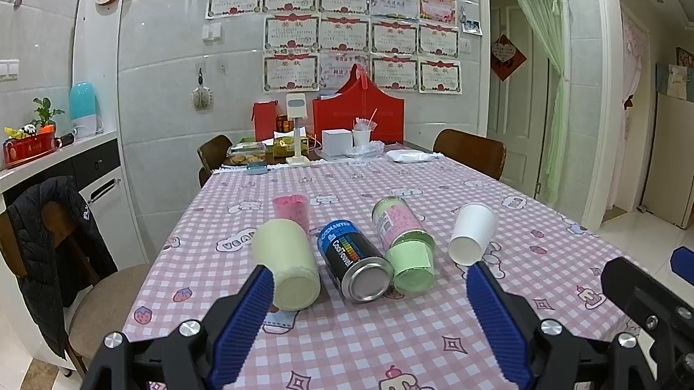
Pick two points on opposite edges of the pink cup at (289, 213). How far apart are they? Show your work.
Physical size ≈ 5.6 cm
Edges: (274, 214), (308, 213)
Apparent size = √((308 − 274)² + (214 − 213)²) = 34 px
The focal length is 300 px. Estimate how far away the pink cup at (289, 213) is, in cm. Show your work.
Distance from the camera = focal length × physical size / apparent size = 300 × 5.6 / 34 = 49.4 cm
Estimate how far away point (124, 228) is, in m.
1.12
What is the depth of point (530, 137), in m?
2.24
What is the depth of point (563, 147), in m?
2.03
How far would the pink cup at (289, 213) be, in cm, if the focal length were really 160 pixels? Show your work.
Distance from the camera = focal length × physical size / apparent size = 160 × 5.6 / 34 = 26.4 cm
